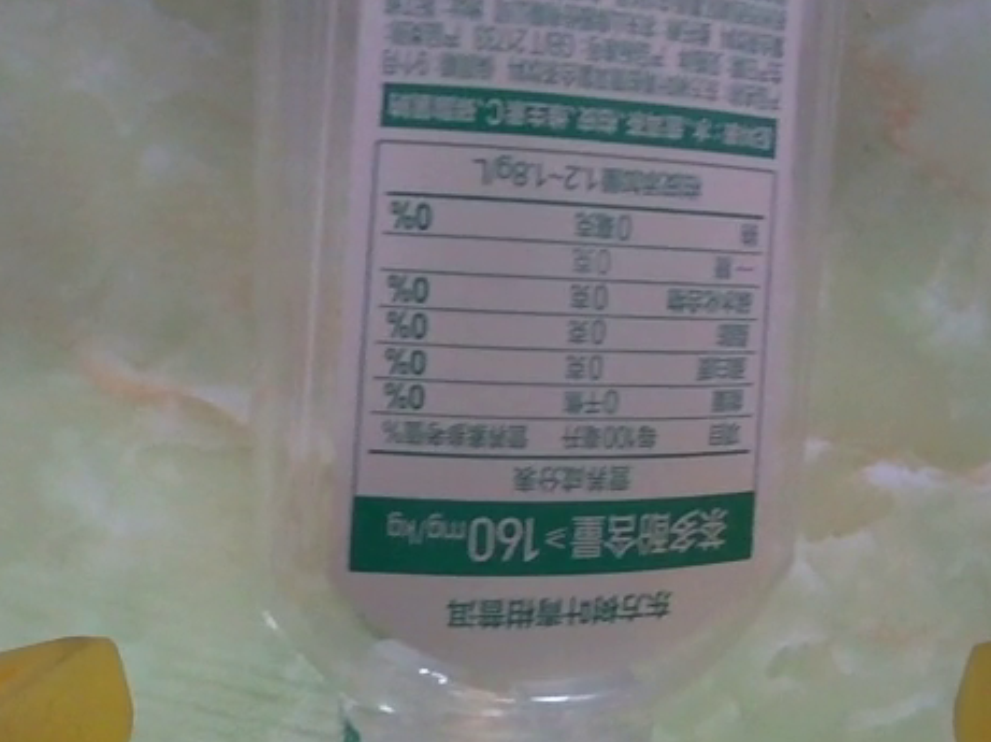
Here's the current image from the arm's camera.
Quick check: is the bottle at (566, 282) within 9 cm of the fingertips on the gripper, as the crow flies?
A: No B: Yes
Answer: B
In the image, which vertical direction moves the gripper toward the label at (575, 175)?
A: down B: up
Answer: B
